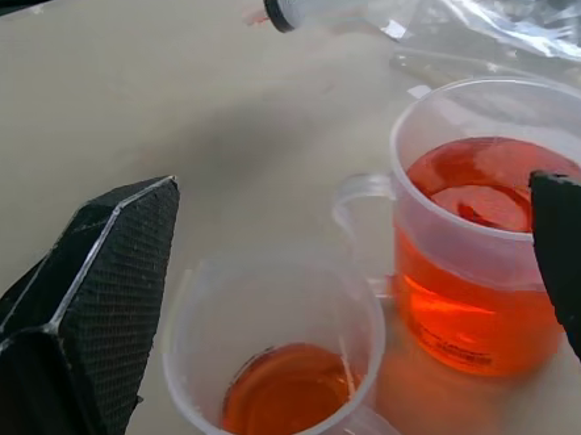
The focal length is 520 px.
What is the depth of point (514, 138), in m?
0.228
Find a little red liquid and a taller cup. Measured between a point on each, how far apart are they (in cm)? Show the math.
Little red liquid: at (292, 387), depth ≈ 22.2 cm
Taller cup: at (472, 301), depth ≈ 19.5 cm
Offset in the image plane ≈ 8.1 cm
Depth offset = 22.2 − 19.5 = 2.7 cm
Total distance = √(offset in the image plane² + depth offset²) = √(8.1² + 2.7²) = 8.5 cm
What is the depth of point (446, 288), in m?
0.199
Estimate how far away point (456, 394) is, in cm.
22.4
